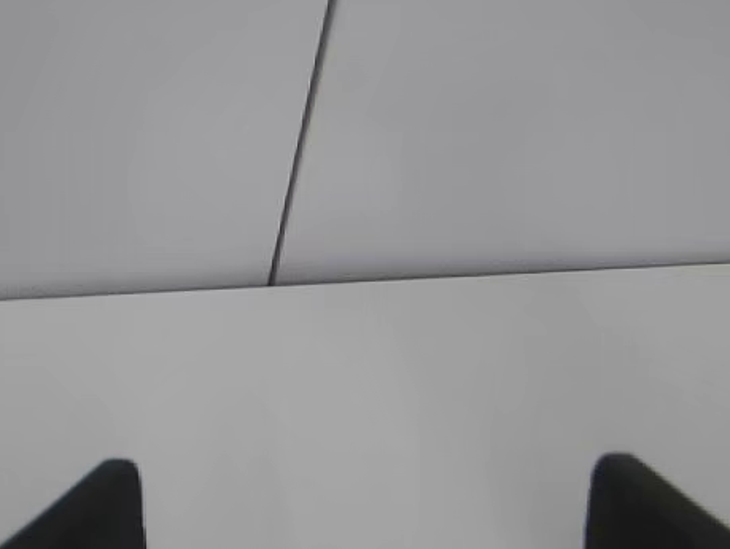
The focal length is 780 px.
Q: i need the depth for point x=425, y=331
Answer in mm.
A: 400
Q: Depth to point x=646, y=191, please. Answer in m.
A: 0.41
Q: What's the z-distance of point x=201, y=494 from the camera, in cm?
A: 32
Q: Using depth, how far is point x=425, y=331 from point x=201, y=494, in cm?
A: 14
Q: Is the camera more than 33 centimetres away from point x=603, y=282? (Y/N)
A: Y
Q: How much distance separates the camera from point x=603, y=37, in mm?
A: 318
